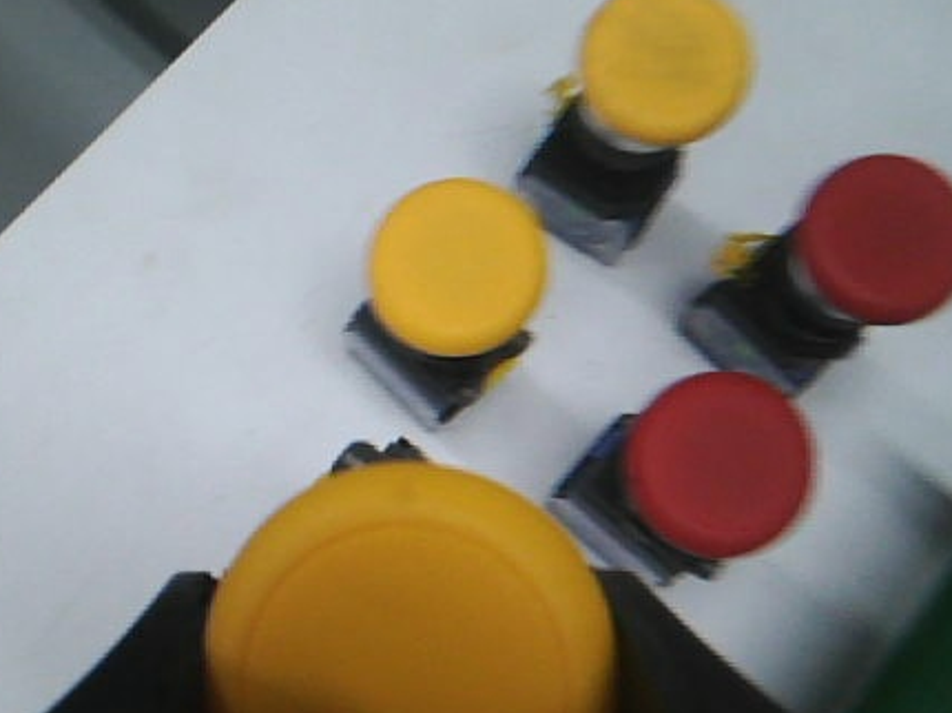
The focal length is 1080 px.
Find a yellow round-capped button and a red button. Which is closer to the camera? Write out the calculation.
Yellow round-capped button: at (408, 636), depth: about 10.0 cm
Red button: at (718, 448), depth: about 21.6 cm
Depths: 10.0 < 21.6
Closer: yellow round-capped button
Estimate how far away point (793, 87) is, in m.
0.320
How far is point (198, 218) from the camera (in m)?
0.302
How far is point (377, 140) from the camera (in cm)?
30.9
